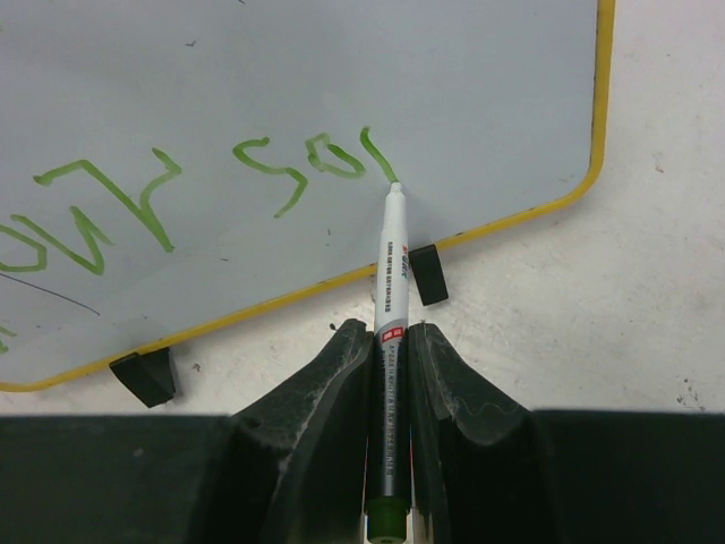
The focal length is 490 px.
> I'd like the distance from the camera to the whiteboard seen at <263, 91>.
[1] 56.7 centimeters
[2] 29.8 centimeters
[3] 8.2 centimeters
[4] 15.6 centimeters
4
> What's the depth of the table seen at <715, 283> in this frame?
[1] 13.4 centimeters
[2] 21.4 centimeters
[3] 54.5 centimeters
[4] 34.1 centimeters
2
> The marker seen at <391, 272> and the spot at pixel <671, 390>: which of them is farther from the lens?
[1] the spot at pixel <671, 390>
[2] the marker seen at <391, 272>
1
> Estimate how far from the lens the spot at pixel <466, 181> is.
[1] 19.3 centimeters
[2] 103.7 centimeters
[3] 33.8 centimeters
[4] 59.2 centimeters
1
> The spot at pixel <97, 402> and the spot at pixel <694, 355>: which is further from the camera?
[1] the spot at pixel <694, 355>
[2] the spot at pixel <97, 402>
2
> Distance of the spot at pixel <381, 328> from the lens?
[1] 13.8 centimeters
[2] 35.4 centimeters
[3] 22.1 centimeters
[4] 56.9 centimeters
1
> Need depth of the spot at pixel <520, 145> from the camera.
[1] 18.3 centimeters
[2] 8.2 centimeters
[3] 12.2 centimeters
1
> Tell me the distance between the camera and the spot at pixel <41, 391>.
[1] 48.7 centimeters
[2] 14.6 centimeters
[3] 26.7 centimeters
3
